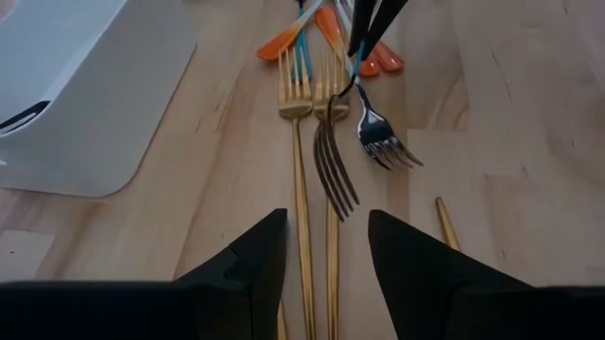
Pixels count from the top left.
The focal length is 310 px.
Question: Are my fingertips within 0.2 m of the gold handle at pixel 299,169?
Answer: yes

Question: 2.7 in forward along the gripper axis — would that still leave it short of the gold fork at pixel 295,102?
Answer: yes

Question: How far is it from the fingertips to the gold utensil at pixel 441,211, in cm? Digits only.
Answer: 10.7

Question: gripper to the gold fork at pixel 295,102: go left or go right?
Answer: left

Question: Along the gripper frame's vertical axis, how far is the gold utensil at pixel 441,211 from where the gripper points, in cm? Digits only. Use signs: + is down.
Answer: 3.1

